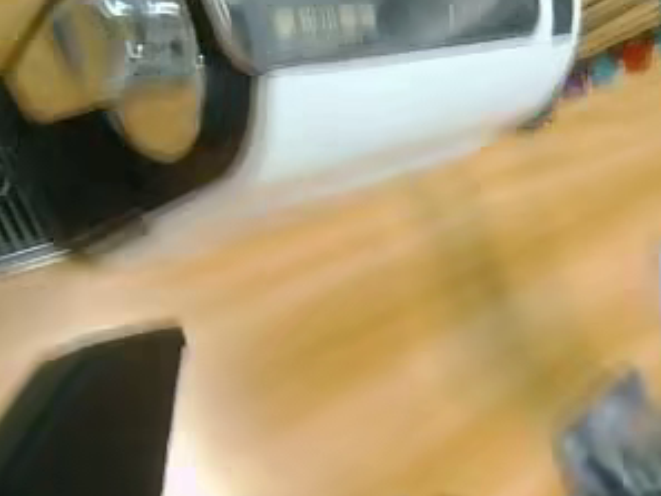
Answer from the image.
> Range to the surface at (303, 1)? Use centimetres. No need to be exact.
Approximately 21 centimetres.
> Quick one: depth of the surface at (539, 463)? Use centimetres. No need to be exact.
Approximately 60 centimetres.
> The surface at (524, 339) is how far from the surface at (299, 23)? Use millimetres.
Approximately 475 millimetres.
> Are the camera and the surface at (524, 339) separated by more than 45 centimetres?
Yes.
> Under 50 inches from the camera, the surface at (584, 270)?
Yes.
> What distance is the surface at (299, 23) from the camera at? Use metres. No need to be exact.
Approximately 0.21 metres.
